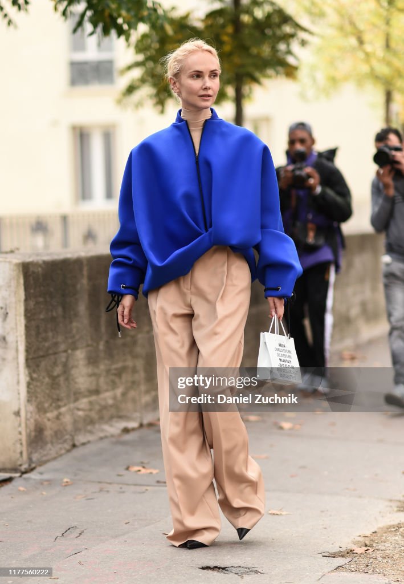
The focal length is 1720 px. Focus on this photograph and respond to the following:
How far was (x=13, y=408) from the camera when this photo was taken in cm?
926

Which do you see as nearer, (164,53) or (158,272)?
(158,272)

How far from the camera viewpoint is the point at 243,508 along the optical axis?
7011mm

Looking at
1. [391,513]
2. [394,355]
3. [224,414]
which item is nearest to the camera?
[224,414]

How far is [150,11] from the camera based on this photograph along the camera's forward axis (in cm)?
1182

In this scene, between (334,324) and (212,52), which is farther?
(334,324)

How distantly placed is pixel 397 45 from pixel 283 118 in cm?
1968

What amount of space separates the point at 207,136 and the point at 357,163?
4307 cm

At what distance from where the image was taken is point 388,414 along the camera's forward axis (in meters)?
12.3

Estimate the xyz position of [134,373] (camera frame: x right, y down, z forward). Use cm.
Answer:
(-45, 54, 1147)

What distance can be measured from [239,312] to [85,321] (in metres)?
3.57

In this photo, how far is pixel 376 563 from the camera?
6660 mm

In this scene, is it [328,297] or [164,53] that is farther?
[164,53]

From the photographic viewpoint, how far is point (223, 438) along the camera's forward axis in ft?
22.4

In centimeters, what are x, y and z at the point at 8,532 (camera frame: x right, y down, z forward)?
(-85, 106, 756)

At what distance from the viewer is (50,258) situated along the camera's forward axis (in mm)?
9828

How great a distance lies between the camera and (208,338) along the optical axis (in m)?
6.83

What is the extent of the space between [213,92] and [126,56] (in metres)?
41.9

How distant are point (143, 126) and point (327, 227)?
1455 inches

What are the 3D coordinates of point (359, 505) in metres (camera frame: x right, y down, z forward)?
(0.76, 1.03, 8.31)

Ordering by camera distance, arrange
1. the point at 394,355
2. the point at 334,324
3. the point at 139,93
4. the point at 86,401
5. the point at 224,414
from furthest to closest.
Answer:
the point at 139,93, the point at 334,324, the point at 394,355, the point at 86,401, the point at 224,414

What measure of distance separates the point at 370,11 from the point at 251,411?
674 inches

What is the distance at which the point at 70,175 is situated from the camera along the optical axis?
164ft
